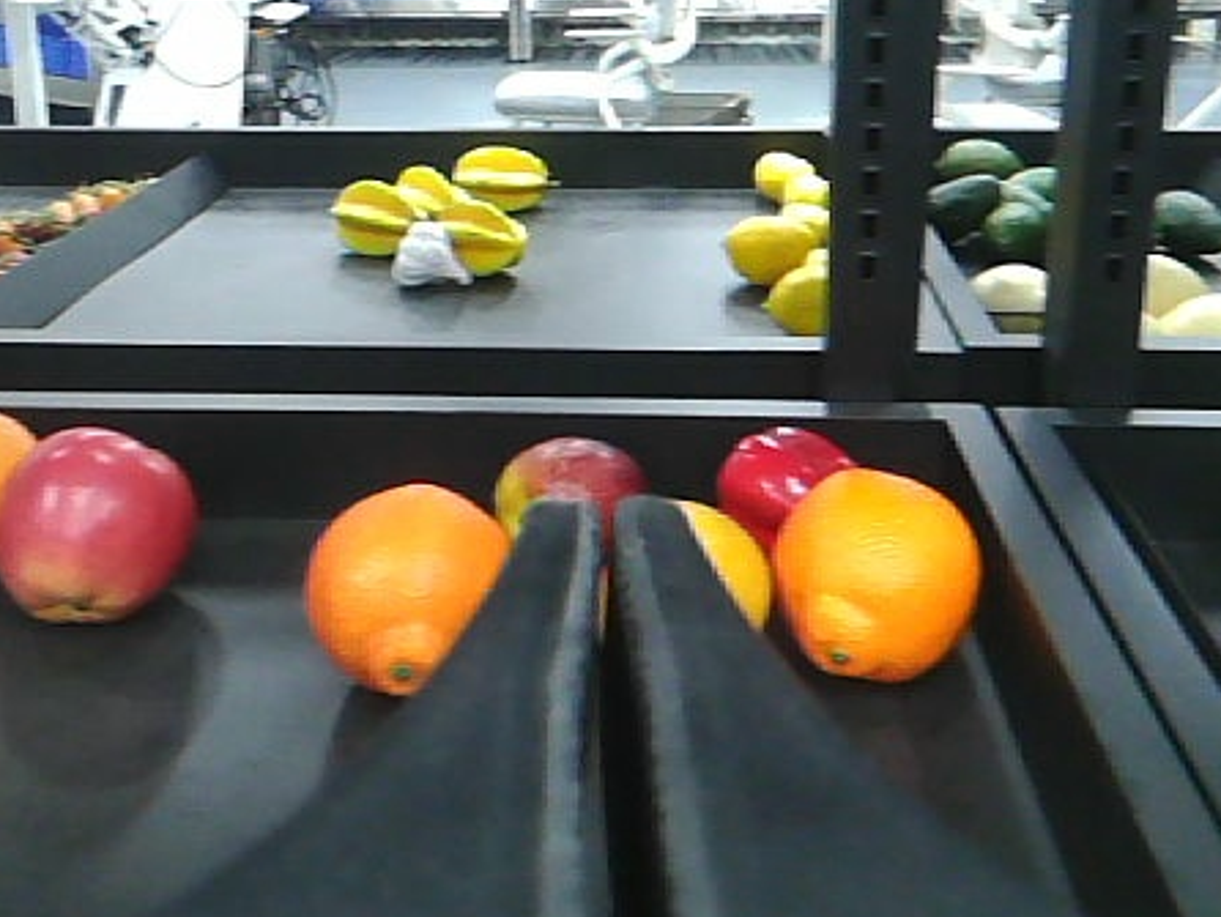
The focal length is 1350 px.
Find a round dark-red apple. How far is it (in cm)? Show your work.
Pixel: (99, 510)
Opposite edges: (5, 488), (174, 572)
Apparent size = √((174 - 5)² + (572 - 488)²) = 189 px
Physical size ≈ 9.1 cm
Distance from the camera = focal length × physical size / apparent size = 1350 × 9.1 / 189 = 65.0 cm
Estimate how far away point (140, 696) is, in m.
0.629
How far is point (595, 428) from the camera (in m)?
0.774
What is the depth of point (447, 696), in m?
0.084
